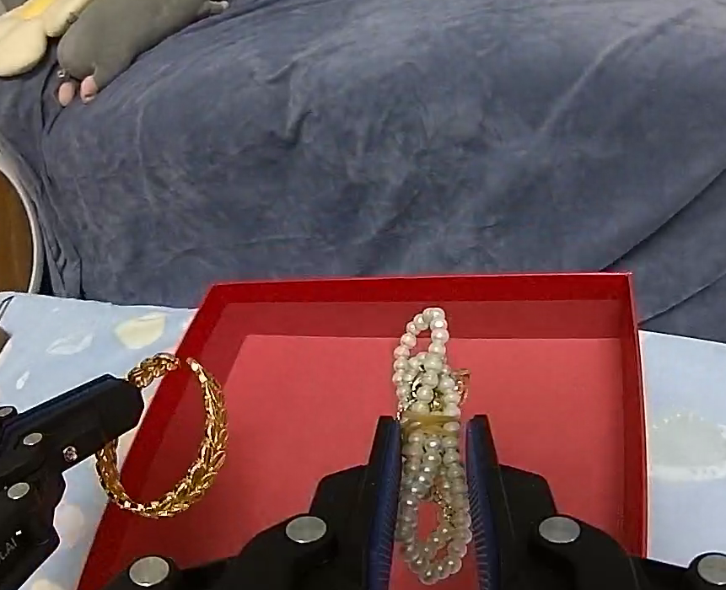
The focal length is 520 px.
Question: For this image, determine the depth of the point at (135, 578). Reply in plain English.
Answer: Depth: 2.6in.

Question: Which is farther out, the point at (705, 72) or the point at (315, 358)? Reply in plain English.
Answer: I'd go with the point at (705, 72).

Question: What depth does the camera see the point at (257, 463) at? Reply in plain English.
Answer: Roughly 10.7in from the viewpoint.

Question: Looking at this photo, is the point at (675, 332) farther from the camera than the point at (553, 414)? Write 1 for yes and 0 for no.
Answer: 1

